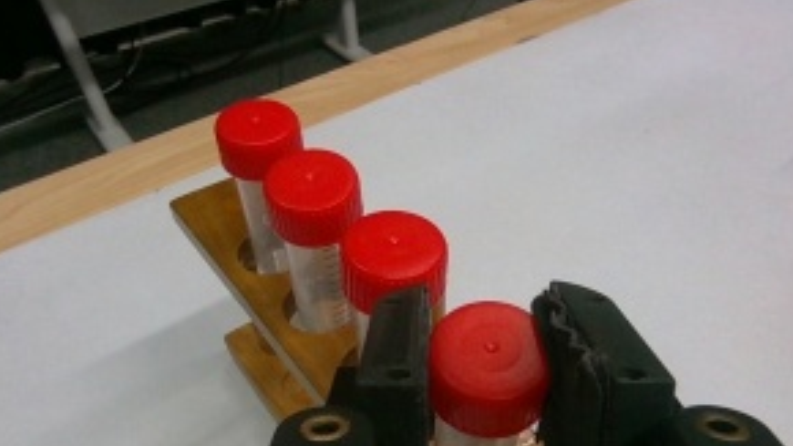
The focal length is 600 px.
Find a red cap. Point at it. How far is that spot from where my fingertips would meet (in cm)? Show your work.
Where the fingertips would meet: at (482, 355), depth ≈ 11.4 cm
Red cap: at (485, 354), depth ≈ 8.8 cm
Forward = object depth − fingertip depth = 8.8 − 11.4 = -2.6 cm
Right of the fingertips ≈ -0.2 cm
Down from the fingertips ≈ -0.2 cm
Total distance = √(forward² + right² + down²) = √((-2.6)² + (-0.2)² + (-0.2)²) = 2.6 cm
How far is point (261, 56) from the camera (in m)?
1.854
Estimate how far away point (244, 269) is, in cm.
17.8
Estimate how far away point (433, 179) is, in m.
0.354
